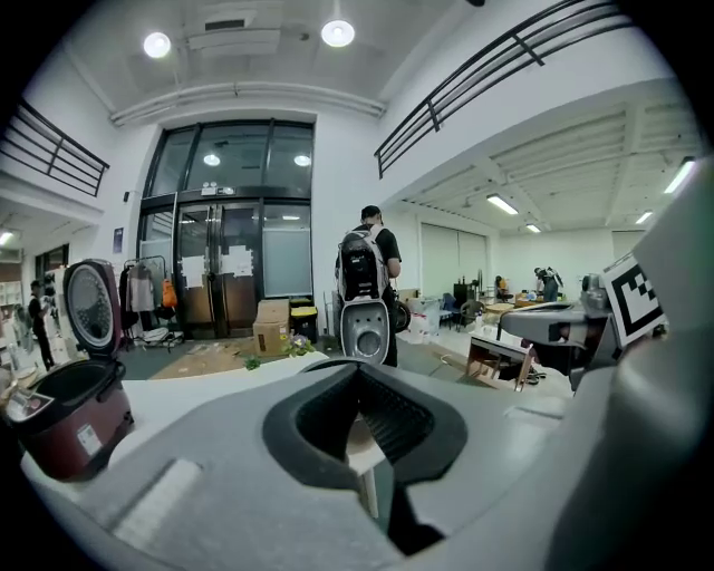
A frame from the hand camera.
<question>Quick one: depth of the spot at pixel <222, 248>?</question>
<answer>From the look of it, the spot at pixel <222, 248> is 247cm from the camera.</answer>
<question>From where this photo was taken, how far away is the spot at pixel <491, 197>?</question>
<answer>Measured from the camera, the spot at pixel <491, 197> is 208cm away.</answer>
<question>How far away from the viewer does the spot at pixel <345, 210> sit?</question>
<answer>The spot at pixel <345, 210> lies at roughly 296cm from the camera.</answer>
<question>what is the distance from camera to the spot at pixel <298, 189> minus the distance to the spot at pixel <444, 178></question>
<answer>The spot at pixel <298, 189> is more remote from the camera than the spot at pixel <444, 178> by 58cm.</answer>
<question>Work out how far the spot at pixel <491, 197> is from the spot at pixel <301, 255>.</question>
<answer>The distance of the spot at pixel <491, 197> from the spot at pixel <301, 255> is about 341cm.</answer>
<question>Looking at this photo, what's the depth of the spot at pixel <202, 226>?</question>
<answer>The spot at pixel <202, 226> is at a depth of 228cm.</answer>
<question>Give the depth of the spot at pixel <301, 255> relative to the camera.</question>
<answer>The range from the camera to the spot at pixel <301, 255> is 304cm.</answer>
